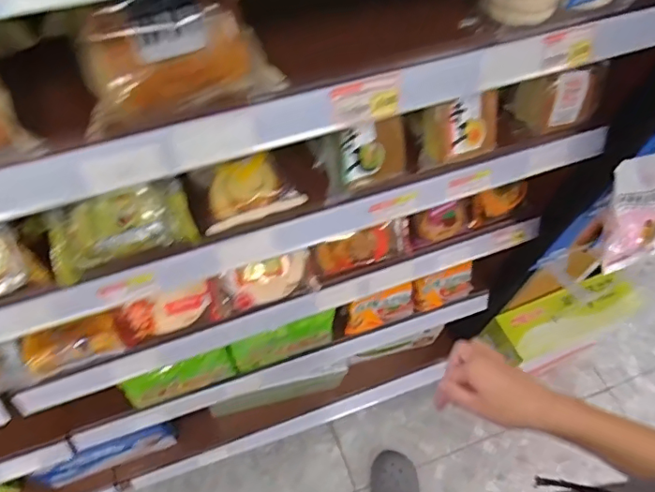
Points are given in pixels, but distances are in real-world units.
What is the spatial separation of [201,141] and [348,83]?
140 millimetres

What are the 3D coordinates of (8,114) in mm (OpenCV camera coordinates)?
(-239, -98, 388)

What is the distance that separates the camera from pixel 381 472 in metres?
1.36

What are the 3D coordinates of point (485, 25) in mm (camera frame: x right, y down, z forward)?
(156, -218, 534)

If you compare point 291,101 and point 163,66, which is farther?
point 291,101

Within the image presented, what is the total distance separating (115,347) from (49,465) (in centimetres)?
40.6

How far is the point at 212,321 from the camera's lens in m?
0.81

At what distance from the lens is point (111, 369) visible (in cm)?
78.3

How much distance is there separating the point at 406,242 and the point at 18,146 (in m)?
0.62

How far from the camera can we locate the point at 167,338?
0.79 metres

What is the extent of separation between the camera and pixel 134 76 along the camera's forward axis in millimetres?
406

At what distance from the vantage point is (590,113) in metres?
0.75

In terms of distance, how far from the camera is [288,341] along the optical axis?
3.326 ft

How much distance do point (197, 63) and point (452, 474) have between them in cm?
136.5

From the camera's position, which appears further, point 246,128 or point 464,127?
point 464,127

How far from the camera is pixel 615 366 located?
1.66 m

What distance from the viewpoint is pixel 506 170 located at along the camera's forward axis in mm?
739

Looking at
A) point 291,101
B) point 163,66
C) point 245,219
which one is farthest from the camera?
point 245,219

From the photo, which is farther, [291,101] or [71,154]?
[291,101]

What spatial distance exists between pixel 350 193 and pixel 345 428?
0.98 metres

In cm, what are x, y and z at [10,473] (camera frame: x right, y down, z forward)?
(-57.2, 41.1, 93.4)

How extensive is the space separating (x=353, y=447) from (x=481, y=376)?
0.97 meters

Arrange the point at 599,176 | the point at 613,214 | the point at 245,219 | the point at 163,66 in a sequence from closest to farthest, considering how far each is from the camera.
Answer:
the point at 163,66 → the point at 245,219 → the point at 613,214 → the point at 599,176
